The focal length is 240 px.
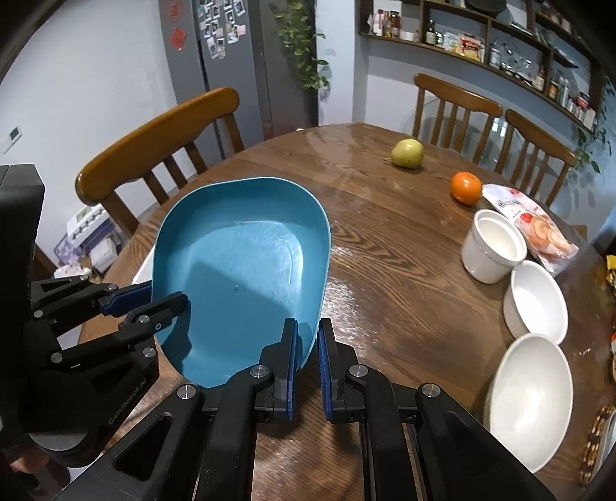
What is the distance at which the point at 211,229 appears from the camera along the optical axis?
0.548 ft

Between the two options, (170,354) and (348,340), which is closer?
(170,354)

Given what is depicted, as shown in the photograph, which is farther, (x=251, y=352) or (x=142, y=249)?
(x=142, y=249)

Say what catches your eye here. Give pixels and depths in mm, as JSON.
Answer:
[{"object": "wooden table", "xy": [385, 239], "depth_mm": 295}]

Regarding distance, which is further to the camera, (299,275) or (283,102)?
(283,102)

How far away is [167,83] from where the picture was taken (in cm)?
107.8

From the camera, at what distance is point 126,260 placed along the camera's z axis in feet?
0.96

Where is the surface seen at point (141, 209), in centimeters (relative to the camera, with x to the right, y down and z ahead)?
(-122.7, -40.6, 144.1)

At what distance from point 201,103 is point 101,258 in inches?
46.61

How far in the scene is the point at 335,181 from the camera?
0.38 m

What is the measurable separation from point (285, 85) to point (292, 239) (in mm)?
1239

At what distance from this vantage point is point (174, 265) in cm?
15.9

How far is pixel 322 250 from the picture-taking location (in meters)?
0.14

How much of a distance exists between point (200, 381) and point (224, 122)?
0.59m

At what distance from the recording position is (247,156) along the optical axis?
450 mm

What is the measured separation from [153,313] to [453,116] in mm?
1258

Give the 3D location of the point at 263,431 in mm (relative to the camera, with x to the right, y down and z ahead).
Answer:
(-37, 146, 168)

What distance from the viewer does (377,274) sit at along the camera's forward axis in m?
0.26
